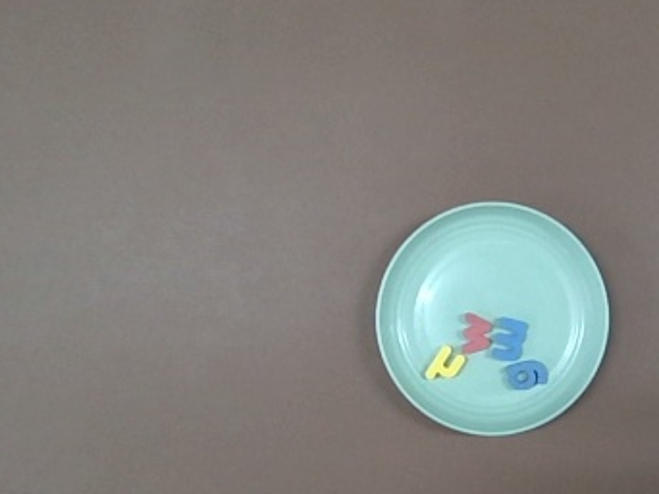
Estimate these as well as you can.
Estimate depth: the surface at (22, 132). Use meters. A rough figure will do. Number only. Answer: 0.72
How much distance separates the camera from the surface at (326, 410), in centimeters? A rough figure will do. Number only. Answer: 66
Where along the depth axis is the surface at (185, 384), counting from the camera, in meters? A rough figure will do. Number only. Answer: 0.68
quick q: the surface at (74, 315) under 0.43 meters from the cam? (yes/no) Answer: no
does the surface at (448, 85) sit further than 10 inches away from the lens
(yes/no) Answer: yes
